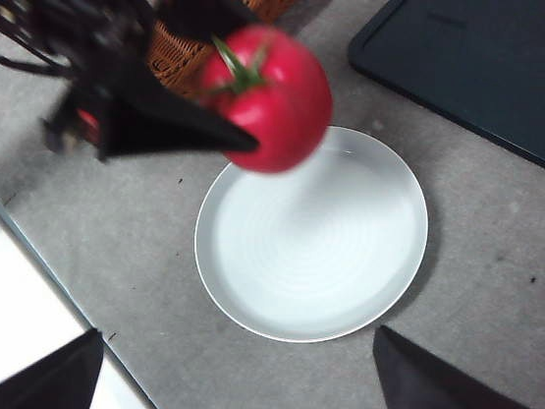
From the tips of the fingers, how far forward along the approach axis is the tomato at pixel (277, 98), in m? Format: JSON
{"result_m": 0.13}

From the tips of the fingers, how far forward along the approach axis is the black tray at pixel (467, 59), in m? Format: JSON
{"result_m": 0.30}

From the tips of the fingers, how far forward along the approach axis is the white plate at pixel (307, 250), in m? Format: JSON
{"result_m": 0.23}

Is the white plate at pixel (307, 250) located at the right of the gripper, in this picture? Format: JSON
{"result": true}

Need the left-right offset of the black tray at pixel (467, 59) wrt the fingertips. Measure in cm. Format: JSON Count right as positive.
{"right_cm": 19}

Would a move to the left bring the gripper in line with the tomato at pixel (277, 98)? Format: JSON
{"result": false}

